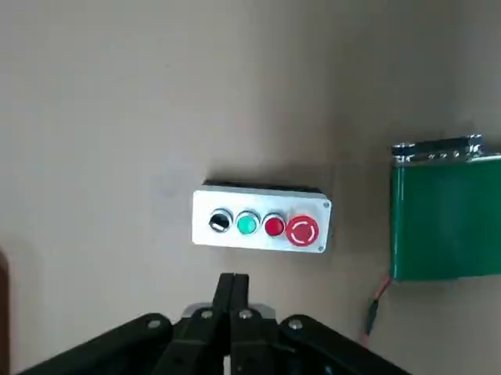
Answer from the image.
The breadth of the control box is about 7.4 cm.
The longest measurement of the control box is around 17.1 cm.
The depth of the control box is 37.2 cm.
